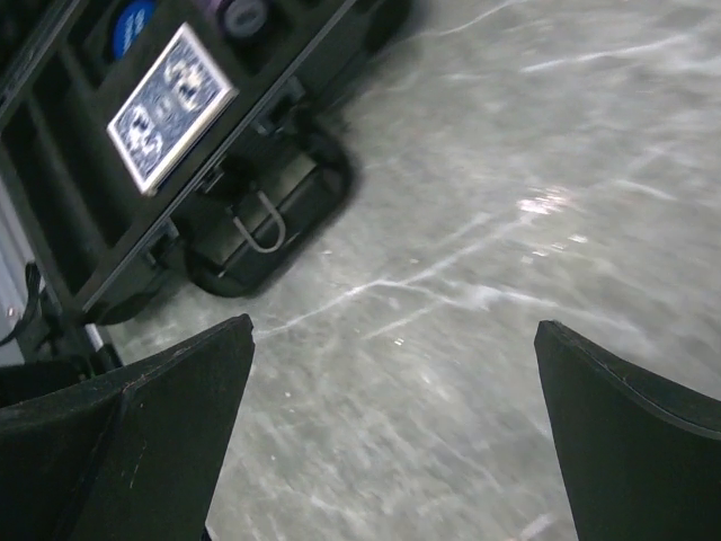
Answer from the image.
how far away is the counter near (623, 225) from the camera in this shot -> About 0.239 m from the camera.
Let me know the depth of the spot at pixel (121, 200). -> Depth: 0.367 m.
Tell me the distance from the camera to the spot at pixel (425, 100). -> Looks like 0.299 m.
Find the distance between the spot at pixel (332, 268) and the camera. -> It's 0.324 m away.
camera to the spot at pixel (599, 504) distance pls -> Maybe 0.096 m.
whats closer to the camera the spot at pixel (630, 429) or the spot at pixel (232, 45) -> The spot at pixel (630, 429) is nearer the lens.
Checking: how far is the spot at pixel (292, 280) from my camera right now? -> Close to 0.339 m.
